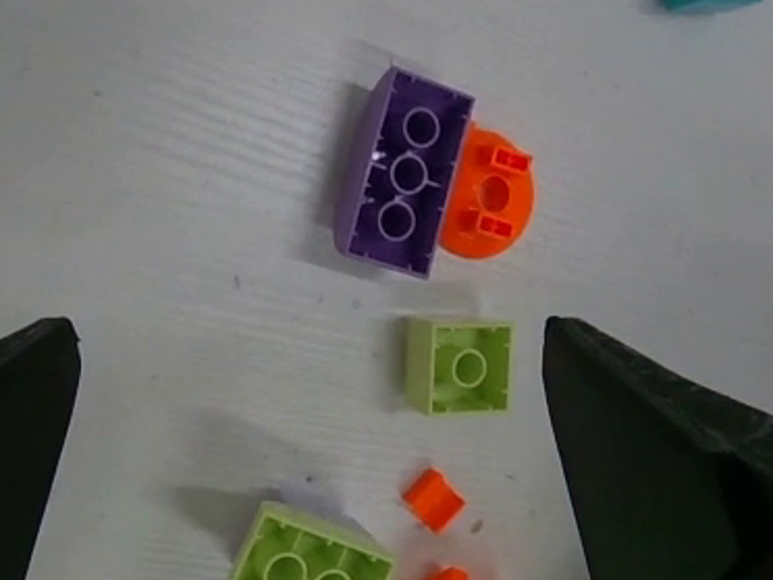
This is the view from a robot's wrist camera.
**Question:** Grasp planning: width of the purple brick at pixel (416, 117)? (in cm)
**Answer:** 3.5 centimeters.

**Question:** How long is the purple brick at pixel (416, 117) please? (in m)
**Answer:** 0.062 meters.

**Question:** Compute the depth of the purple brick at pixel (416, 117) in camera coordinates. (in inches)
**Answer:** 10.8 inches.

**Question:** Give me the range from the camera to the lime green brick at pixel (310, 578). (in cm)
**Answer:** 24.1 centimeters.

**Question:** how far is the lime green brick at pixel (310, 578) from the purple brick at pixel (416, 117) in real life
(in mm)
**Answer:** 150 millimeters.

